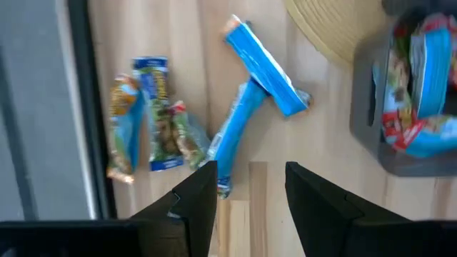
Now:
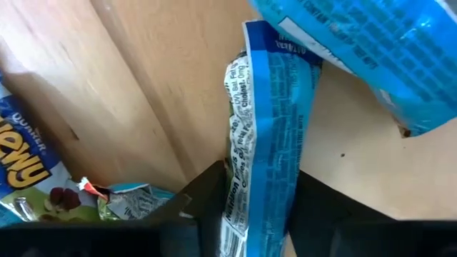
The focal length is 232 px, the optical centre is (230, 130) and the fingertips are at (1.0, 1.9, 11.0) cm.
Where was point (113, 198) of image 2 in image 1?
[186, 113]
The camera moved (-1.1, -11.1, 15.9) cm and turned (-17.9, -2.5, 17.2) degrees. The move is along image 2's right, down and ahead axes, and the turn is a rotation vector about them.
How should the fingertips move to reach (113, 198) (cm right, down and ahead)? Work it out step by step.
Match in image 1: (186, 113)
Lens distortion: small
Without the rotation = (186, 113) rotated by (17.9, 2.5, -17.2) degrees = (179, 51)
Shift in y = 51 - 198 = -147 px
Pixels from centre = 51 - 130 = -79 px
Depth = (focal length * move down - pixels from centre * move ahead) / shift = (232 * (-11.1) - (-79) * 15.9) / (-147) = (-2575.2 - (-1256.1)) / (-147) = -1319.1 / (-147) = 9.0 cm
Right of the camera = (x - centre x) * depth / focal length = (113 - 230) * 9.0 / 232 = -4.5 cm
Down from the camera = (y - centre y) * depth / focal length = (198 - 130) * 9.0 / 232 = 2.6 cm
From the fingertips = (right, down, depth) - fingertips = (-4.5, 2.6, 9.0) - (1.0, 1.9, 11.0) = (-5.5, 0.7, -2.0) cm
Is that point where the fingertips would close? no
